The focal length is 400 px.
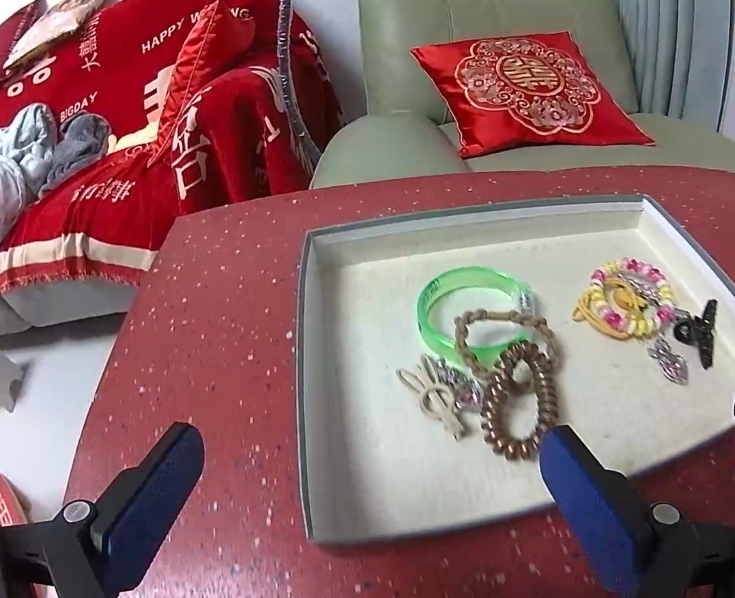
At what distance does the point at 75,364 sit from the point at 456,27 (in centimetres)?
147.2

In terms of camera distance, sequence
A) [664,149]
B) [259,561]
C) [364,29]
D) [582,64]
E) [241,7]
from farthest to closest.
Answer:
[241,7] → [364,29] → [582,64] → [664,149] → [259,561]

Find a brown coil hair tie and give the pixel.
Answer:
[518,448]

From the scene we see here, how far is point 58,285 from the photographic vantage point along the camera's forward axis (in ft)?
2.705

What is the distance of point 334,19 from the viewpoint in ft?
3.912

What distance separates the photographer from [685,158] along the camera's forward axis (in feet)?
1.875

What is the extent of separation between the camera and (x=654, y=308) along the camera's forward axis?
0.216 m

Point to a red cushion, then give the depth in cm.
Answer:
[528,90], 66.5 cm

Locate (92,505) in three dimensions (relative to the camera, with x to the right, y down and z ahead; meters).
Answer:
(-0.059, 0.044, 0.063)

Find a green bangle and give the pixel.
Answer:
(434, 308)

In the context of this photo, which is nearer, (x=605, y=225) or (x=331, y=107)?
(x=605, y=225)

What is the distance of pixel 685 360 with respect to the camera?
0.196 m

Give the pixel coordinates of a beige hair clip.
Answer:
(434,396)

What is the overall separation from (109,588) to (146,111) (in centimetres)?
139.6

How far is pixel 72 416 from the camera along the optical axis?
89.0 cm

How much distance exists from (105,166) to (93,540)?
3.782 ft

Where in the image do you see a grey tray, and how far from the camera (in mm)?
[303,387], 193 mm

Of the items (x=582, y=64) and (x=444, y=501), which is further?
(x=582, y=64)

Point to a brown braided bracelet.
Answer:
[548, 331]

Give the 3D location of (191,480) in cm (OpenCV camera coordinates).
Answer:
(-4.9, 5.0, 9.5)

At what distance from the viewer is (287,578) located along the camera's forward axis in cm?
15.0

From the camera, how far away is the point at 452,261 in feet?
0.958

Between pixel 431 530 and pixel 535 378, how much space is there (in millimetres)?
101
